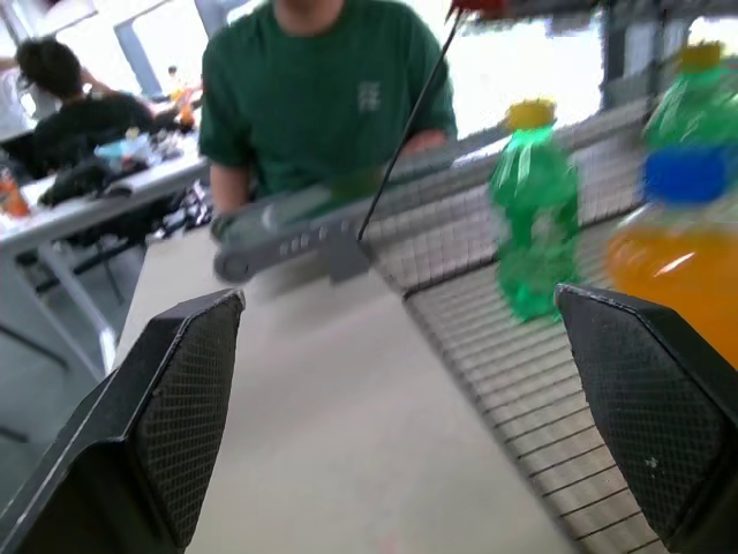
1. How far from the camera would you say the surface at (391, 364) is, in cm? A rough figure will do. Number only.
34
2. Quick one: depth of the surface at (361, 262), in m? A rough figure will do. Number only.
0.45
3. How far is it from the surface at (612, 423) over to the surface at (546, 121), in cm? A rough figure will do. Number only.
24
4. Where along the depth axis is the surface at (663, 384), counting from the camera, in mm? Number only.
66
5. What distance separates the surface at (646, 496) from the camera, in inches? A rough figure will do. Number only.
3
